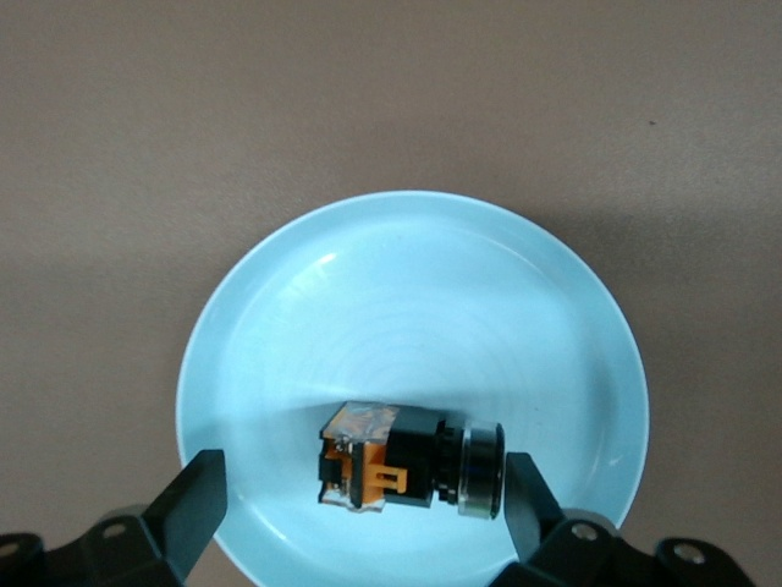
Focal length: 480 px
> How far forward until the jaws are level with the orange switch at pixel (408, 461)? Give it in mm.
~5 mm
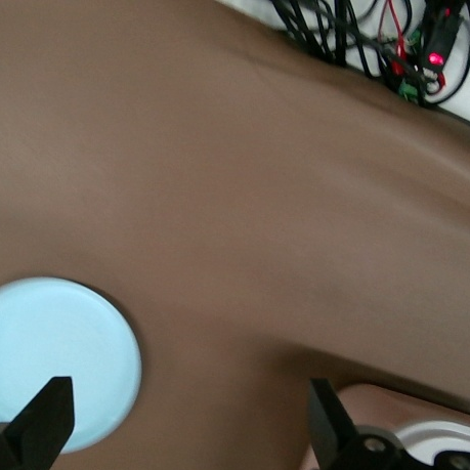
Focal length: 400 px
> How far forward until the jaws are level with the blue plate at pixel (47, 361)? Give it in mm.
~252 mm
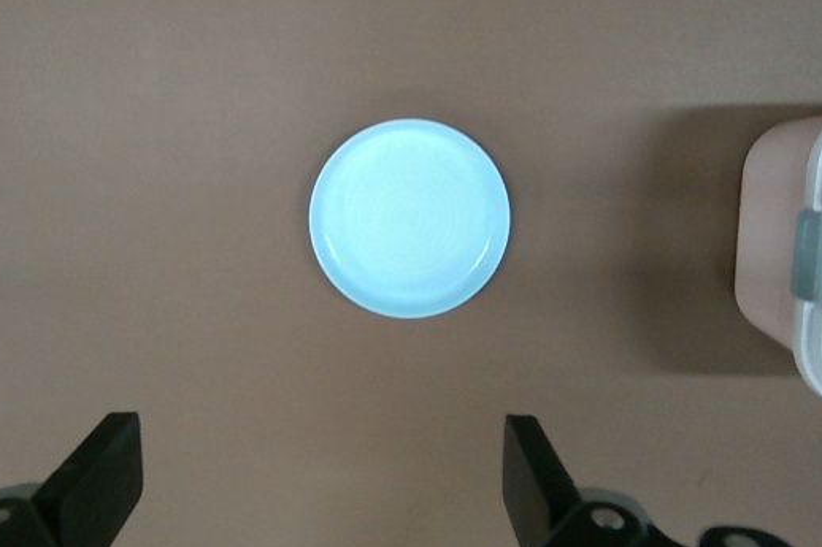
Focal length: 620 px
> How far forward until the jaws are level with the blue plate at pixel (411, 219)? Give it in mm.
~424 mm
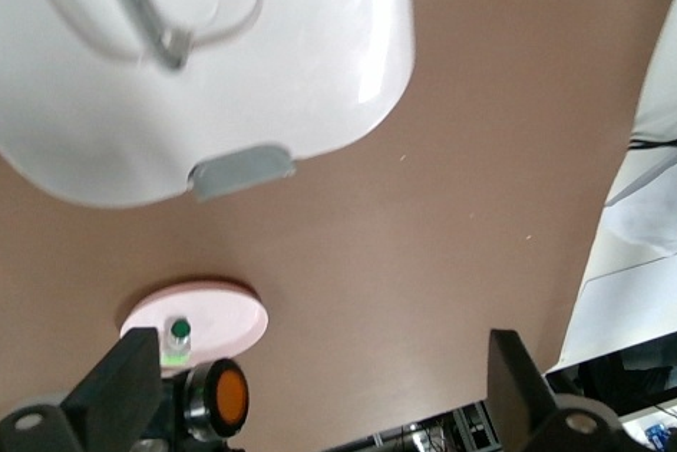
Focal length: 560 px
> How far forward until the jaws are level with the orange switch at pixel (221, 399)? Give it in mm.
~207 mm
